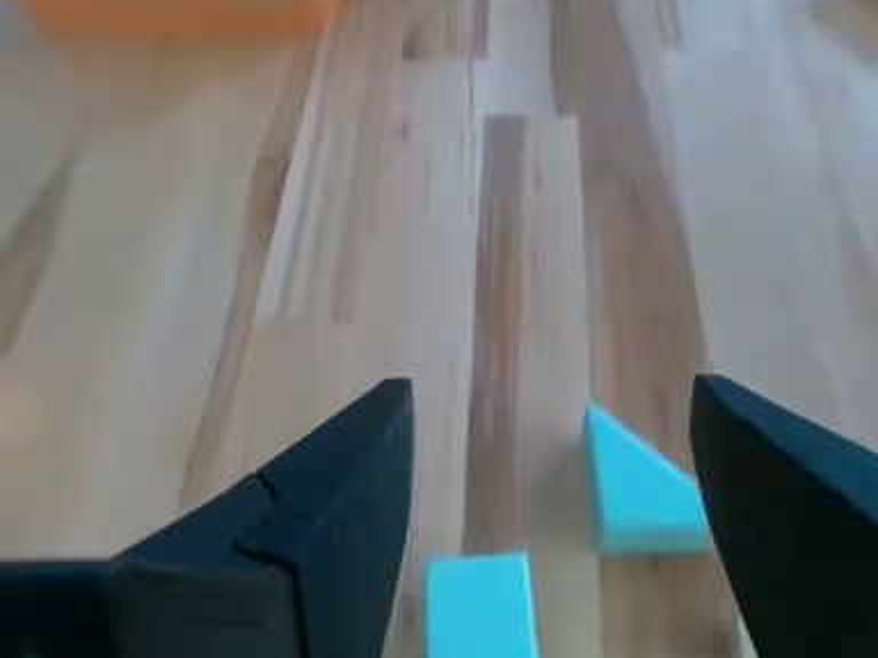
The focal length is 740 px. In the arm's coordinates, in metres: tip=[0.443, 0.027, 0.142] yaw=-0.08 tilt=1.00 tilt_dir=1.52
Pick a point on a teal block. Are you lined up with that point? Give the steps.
Teal block: at (481, 618)
Where the gripper would land if it went straight down: (543, 627)
Offset right in the image ~ -0.018 m
Offset up in the image ~ -0.003 m
Image right, in the arm's axes = (cos(yaw), sin(yaw)) = (cos(-0.08), sin(-0.08)) = (0.997, -0.080)
Image up, in the arm's axes = (-sin(yaw), cos(yaw)) = (0.080, 0.997)
Move = offset right * image right + offset up * image up = -0.018 * (0.997, -0.080) + (-0.003) * (0.080, 0.997) = (-0.018, -0.002) m
Goal = tip + move = (0.443, 0.027) + (-0.018, -0.002) = (0.425, 0.025) m
Distance to move = sqrt((-0.018)**2 + (-0.002)**2) = 0.018 m
Lined up (within 0.02 m)? 0.018 < 0.02, so yes
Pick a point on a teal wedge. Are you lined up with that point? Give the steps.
Teal wedge: at (641, 485)
Where the gripper would land if it went straight down: (543, 627)
Offset right in the image ~ 0.029 m
Offset up in the image ~ 0.033 m
Image right, in the arm's axes = (cos(yaw), sin(yaw)) = (cos(-0.08), sin(-0.08)) = (0.997, -0.080)
Image up, in the arm's axes = (-sin(yaw), cos(yaw)) = (0.080, 0.997)
Move = offset right * image right + offset up * image up = 0.029 * (0.997, -0.080) + 0.033 * (0.080, 0.997) = (0.032, 0.031) m
Goal = tip + move = (0.443, 0.027) + (0.032, 0.031) = (0.475, 0.058) m
Distance to move = sqrt(0.032**2 + 0.031**2) = 0.045 m
Lined up (within 0.02 m)? 0.045 >= 0.02, so no
